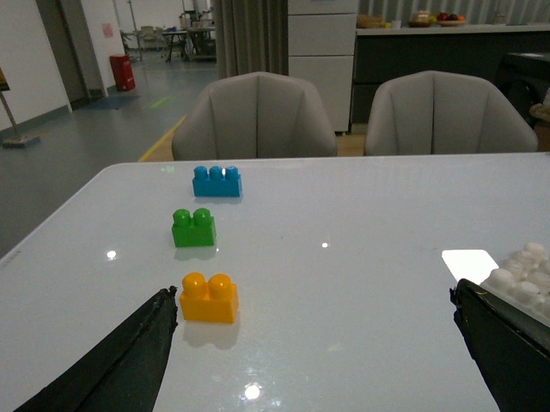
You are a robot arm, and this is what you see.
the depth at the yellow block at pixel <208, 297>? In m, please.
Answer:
0.40 m
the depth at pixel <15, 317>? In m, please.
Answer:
0.44 m
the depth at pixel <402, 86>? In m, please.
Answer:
1.01 m
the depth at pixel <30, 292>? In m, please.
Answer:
0.49 m
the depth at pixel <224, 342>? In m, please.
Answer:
0.40 m
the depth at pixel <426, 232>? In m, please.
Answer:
0.58 m
